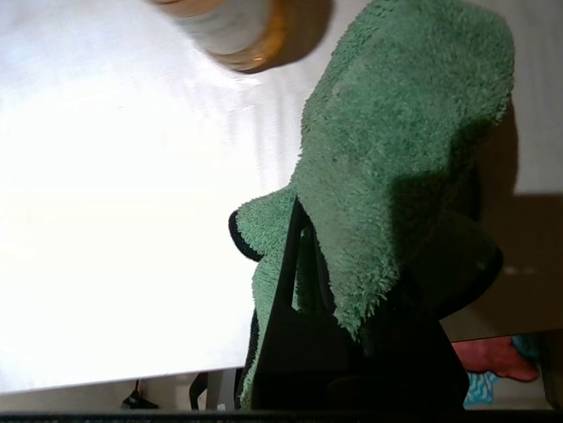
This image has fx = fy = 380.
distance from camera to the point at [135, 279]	34 centimeters.
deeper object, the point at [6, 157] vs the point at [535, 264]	The point at [6, 157].
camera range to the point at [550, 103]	24 centimeters.
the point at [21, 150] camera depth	37 centimeters.
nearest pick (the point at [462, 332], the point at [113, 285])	The point at [462, 332].
